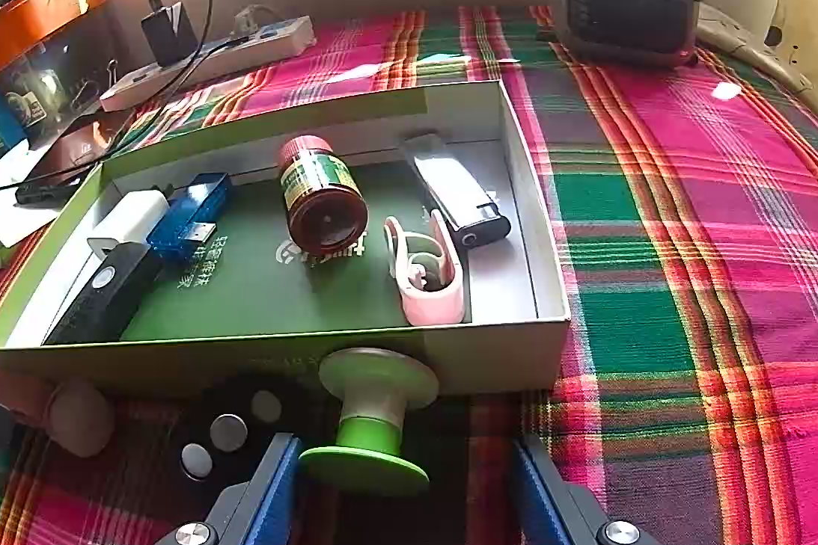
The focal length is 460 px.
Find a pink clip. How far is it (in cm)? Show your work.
Location: (440, 307)
Endpoints: (391, 274), (461, 264)
Size in pixels = sqrt((461 - 391)^2 + (274 - 264)^2) = 71 px
Real size: about 2.3 cm
Depth = focal length * real size / size in pixels = 460 * 2.3 / 71 = 14.9 cm
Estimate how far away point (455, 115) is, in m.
0.209
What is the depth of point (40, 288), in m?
0.187
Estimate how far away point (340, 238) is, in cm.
18.1
